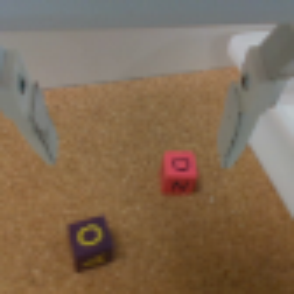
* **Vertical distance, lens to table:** 36 centimeters
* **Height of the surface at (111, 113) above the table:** 0 centimeters
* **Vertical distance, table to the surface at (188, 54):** 3 centimeters
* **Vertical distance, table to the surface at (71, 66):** 3 centimeters
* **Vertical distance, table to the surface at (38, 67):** 3 centimeters
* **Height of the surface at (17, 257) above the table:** 0 centimeters
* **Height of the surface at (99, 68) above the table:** 2 centimeters
